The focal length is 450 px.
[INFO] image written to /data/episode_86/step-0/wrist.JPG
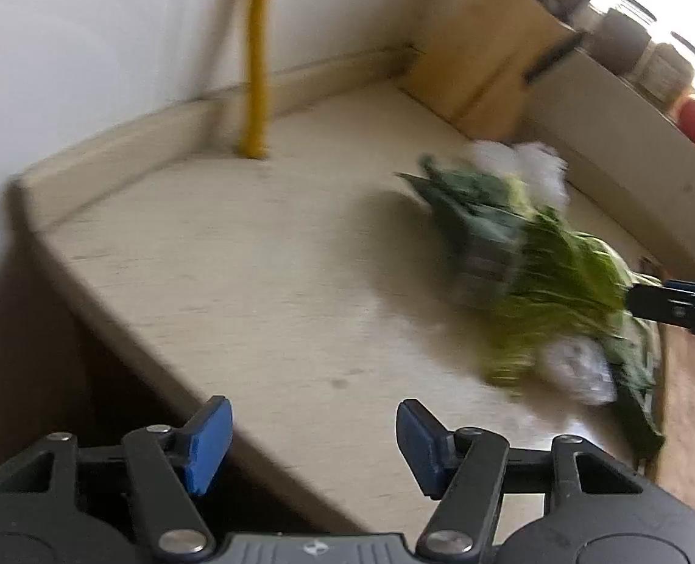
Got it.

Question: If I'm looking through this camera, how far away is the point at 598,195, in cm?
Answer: 57.0

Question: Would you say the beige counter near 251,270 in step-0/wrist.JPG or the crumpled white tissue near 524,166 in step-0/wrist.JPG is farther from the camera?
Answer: crumpled white tissue

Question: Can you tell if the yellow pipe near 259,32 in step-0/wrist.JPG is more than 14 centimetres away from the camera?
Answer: Yes

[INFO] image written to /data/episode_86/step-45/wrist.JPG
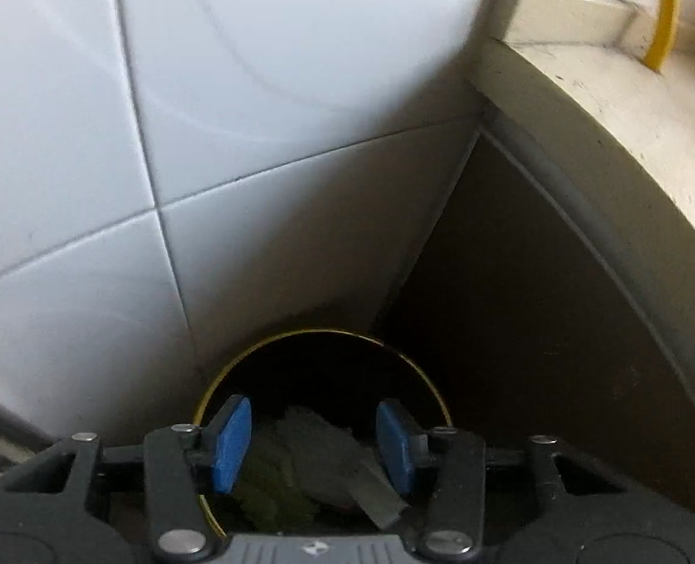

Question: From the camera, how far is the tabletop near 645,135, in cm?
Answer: 21.5

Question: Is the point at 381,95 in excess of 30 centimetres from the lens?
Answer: No

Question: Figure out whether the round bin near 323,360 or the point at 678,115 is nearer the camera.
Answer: point at 678,115

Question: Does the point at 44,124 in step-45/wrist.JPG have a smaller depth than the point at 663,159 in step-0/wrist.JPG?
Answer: Yes

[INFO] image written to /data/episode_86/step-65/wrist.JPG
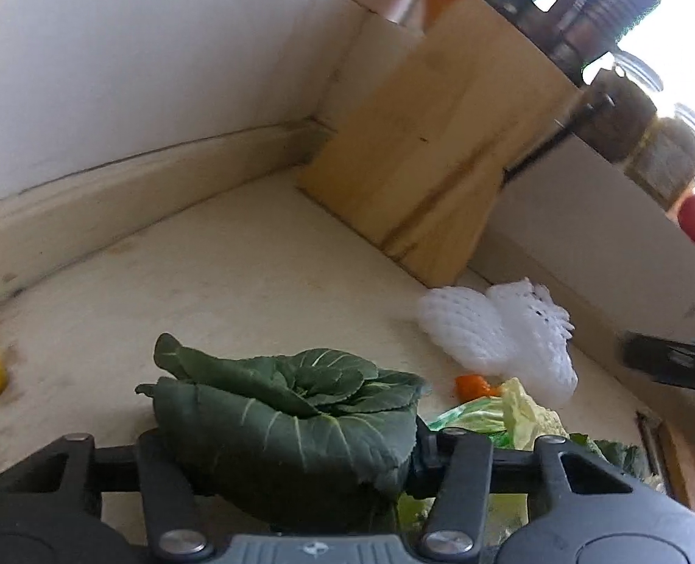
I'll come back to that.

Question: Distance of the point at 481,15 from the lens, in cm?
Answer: 27.5

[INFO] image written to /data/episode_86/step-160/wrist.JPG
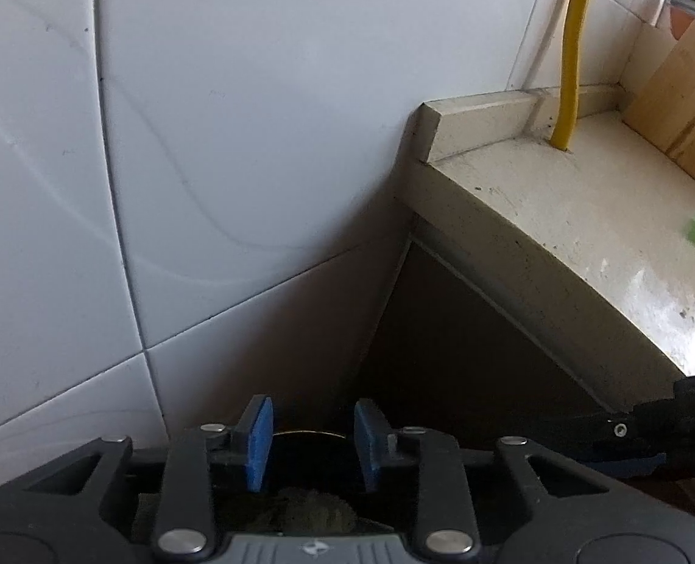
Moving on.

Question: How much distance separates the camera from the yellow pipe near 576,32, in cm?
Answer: 32.8

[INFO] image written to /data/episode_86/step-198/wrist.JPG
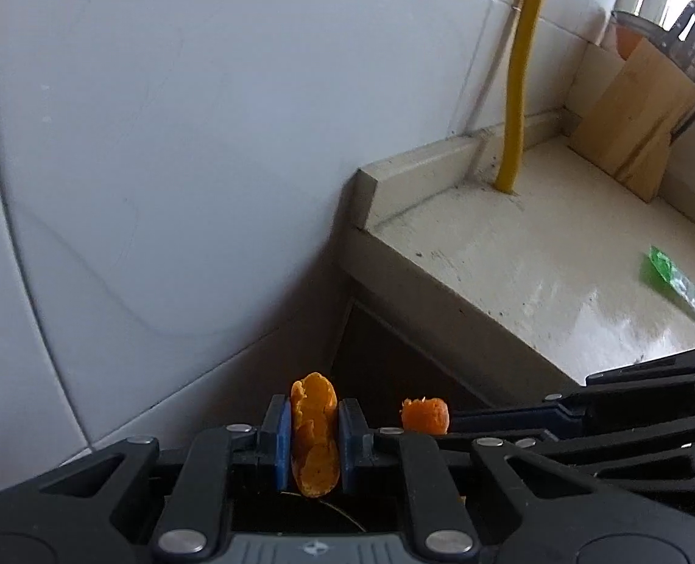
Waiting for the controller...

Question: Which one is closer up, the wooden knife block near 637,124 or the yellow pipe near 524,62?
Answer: yellow pipe

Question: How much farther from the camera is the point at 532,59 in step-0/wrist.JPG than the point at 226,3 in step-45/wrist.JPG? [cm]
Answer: 30.0

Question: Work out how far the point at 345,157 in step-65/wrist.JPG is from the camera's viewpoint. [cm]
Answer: 35.5

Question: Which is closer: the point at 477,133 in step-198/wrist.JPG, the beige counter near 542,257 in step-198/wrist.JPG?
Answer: beige counter near 542,257 in step-198/wrist.JPG

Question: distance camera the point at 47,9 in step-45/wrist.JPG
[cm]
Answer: 10.8

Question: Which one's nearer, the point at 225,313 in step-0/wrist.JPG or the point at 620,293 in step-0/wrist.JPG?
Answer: point at 225,313 in step-0/wrist.JPG

